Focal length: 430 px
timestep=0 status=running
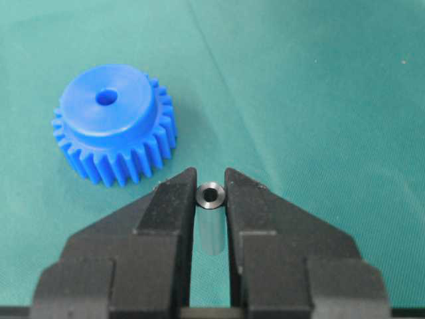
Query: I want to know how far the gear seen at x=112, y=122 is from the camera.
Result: 260 mm
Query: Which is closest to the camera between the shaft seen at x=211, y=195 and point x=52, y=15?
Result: The shaft seen at x=211, y=195
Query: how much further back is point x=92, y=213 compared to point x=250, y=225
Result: 175 mm
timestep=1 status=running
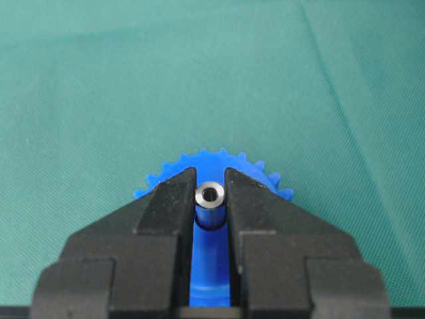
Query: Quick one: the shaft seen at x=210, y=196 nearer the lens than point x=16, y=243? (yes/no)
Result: Yes
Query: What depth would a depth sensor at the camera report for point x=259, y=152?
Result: 237 mm
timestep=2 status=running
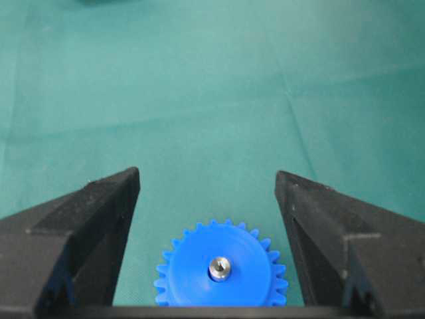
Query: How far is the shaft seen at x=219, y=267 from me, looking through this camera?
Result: 243 mm
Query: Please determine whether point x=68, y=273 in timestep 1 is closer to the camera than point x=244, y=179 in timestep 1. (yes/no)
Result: Yes
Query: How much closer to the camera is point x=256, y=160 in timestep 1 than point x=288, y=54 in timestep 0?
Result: 111 mm
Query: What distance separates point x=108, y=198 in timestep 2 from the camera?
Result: 120 mm
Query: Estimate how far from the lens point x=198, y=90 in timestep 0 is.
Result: 329 mm
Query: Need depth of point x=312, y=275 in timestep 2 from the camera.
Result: 125 mm
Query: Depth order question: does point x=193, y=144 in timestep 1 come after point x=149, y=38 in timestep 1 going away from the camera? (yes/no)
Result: No
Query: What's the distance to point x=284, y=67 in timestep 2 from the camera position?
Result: 392 mm
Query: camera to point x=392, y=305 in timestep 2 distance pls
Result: 80 mm
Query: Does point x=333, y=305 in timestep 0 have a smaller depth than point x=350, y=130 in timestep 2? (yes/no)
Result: Yes
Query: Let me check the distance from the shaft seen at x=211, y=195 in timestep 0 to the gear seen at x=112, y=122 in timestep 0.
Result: 129 mm
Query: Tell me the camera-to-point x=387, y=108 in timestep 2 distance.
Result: 359 mm
